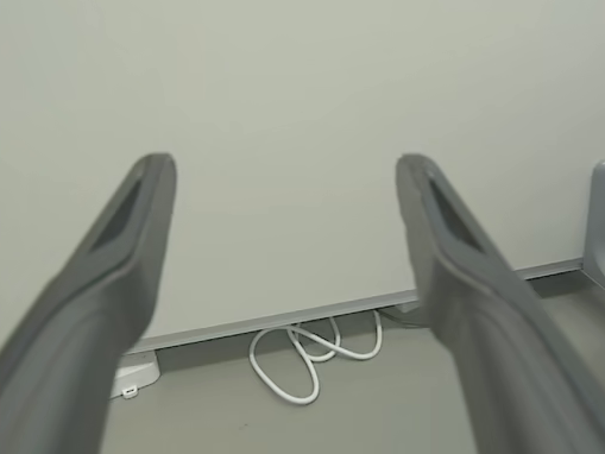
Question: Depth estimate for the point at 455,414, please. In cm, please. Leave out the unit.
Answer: 78.2

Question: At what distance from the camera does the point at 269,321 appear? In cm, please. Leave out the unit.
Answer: 84.9

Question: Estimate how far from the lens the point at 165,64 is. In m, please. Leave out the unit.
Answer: 0.647

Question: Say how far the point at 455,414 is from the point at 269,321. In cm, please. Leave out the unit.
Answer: 27.2

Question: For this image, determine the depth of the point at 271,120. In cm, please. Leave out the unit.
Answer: 70.4

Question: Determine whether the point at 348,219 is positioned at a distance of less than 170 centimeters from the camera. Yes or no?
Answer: yes

